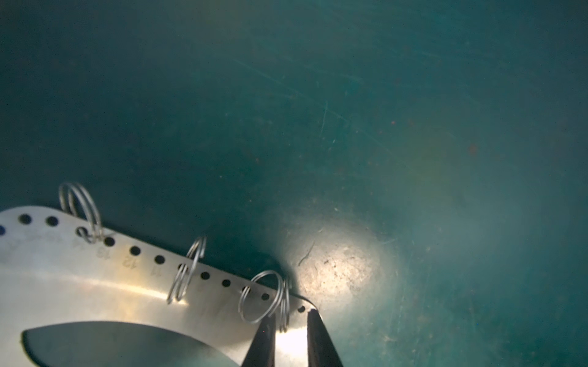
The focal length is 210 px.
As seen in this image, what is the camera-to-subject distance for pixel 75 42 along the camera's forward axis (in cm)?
7.5

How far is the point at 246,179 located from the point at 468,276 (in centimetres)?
14.5

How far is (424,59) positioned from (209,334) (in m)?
0.165

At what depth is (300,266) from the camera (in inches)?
4.09

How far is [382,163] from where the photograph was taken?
10.6 cm

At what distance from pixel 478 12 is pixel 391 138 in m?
0.076

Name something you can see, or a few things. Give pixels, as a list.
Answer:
- keyring (284, 305)

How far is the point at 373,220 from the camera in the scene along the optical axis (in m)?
0.109

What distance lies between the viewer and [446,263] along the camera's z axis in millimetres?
123

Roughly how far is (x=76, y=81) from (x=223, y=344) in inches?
4.68

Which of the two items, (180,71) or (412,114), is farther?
(412,114)

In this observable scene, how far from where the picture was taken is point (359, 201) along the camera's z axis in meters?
0.106

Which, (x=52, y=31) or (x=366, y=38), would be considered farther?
(x=366, y=38)

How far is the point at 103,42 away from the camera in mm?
77

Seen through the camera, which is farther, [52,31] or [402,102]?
[402,102]

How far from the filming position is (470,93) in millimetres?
112

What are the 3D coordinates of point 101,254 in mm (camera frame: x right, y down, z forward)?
(-77, 19, 84)

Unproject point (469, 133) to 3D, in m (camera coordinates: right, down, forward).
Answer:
(0.101, -0.037, 0.115)
